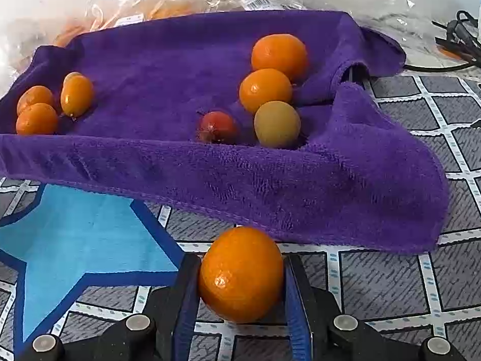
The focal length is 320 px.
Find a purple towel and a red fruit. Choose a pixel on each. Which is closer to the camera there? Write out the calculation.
Purple towel: at (361, 182), depth ≈ 11.9 cm
Red fruit: at (216, 127), depth ≈ 17.1 cm
Depths: 11.9 < 17.1
Answer: purple towel
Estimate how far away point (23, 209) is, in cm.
18.3
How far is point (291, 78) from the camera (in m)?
0.211
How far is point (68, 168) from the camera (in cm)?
17.5
